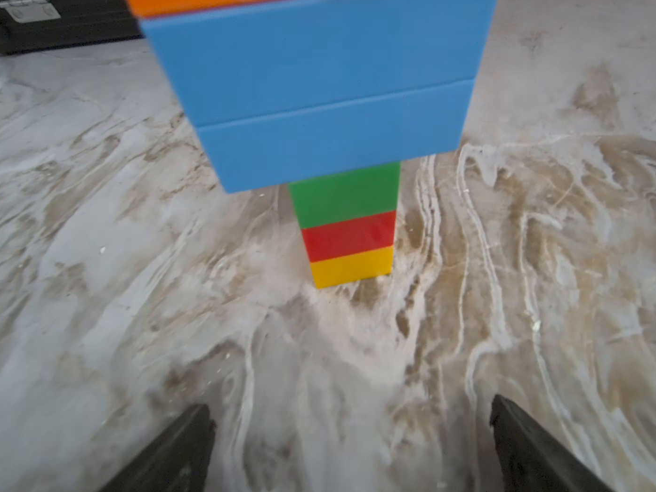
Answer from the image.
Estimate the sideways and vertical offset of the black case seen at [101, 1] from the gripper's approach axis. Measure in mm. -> It's 185 mm to the left and 128 mm up in the gripper's frame.
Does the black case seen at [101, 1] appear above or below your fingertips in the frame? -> In the frame, the black case seen at [101, 1] is above the fingertips.
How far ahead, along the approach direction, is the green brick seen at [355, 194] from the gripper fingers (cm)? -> About 2.6 cm.
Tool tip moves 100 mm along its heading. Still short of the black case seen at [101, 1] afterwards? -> Yes
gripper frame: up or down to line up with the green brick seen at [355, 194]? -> Shift up.
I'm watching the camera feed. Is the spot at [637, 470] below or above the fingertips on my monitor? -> In the photo, the spot at [637, 470] is below the fingertips.
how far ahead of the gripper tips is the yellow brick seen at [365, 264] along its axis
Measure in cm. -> It's 4.3 cm.
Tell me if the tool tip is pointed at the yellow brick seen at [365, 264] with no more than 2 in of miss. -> Yes
